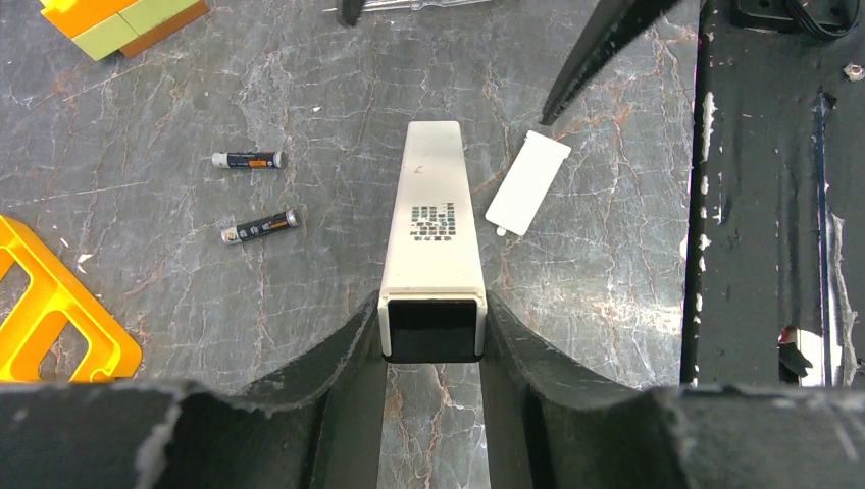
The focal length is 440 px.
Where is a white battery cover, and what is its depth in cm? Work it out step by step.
Location: (527, 182)
Opposite edges: (505, 176), (544, 196)
Size in pixels = sqrt((544 - 505)^2 + (196 - 176)^2) = 44 px
Actual size: about 2.4 cm
Distance = focal length * actual size / size in pixels = 440 * 2.4 / 44 = 24.0 cm
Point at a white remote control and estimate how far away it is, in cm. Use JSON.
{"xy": [434, 229], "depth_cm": 14.6}
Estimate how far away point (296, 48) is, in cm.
28.9
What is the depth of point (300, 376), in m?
0.080
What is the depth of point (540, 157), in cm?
25.0
